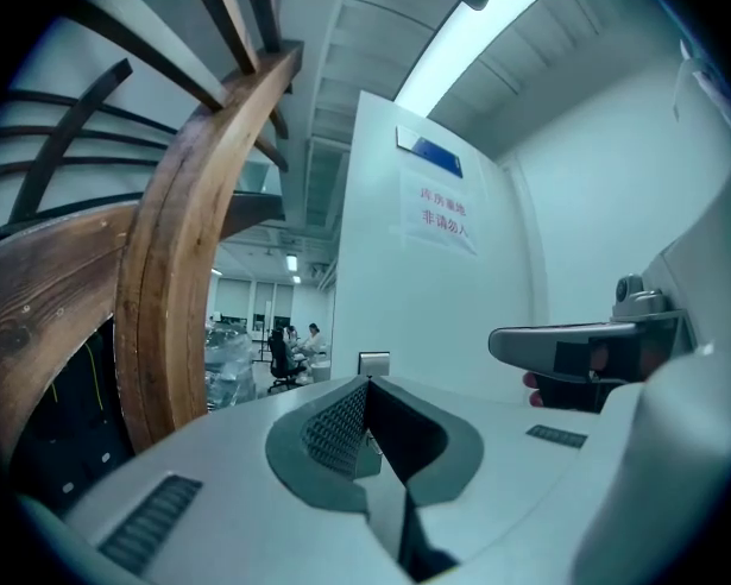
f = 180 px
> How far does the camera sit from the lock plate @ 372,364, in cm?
35.6
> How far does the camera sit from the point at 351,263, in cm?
36.8
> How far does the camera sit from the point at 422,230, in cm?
44.1
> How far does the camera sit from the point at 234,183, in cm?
36.6
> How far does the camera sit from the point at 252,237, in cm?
262.0
